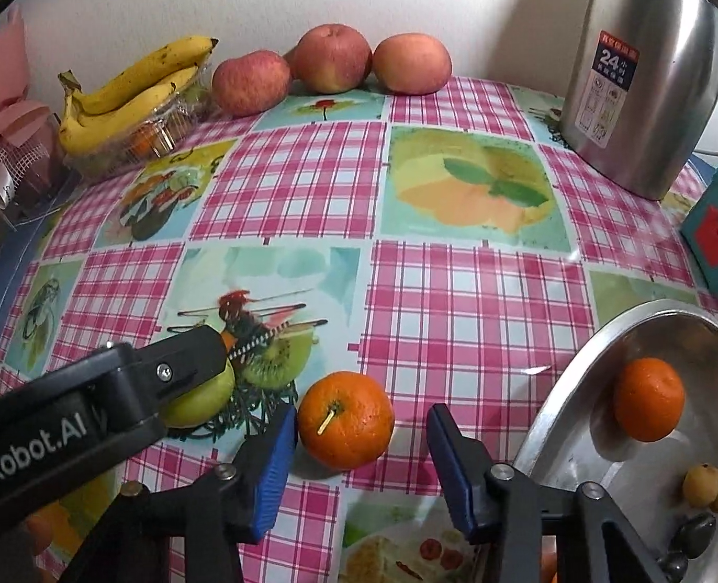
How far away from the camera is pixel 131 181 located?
255 millimetres

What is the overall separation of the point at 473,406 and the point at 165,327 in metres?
0.171

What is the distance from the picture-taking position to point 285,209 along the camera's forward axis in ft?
0.635

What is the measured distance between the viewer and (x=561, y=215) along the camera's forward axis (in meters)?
0.174

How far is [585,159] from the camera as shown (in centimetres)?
20.8

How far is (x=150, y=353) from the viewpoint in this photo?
0.088 m

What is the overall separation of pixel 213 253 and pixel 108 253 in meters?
0.118

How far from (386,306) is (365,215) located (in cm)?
6.0

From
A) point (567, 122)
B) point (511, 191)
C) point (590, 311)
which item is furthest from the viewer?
point (567, 122)

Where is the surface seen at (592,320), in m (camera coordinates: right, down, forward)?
(0.125, 0.012, 0.138)

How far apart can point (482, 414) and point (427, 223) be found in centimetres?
10.7

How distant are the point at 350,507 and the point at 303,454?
0.031 meters

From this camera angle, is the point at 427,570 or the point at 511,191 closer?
the point at 427,570

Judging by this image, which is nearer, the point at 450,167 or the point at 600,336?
the point at 600,336

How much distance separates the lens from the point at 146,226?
0.691ft

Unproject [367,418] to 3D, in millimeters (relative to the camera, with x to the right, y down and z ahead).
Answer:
(3, 43, 103)

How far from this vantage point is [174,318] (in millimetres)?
166

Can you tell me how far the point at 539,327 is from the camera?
140 mm

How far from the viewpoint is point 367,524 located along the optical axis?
106 mm

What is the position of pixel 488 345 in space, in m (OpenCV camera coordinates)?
(0.060, 0.024, 0.139)

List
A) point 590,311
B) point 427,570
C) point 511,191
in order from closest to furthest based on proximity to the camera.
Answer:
point 427,570, point 590,311, point 511,191

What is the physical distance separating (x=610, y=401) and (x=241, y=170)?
10.94 inches

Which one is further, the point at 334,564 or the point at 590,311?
the point at 590,311
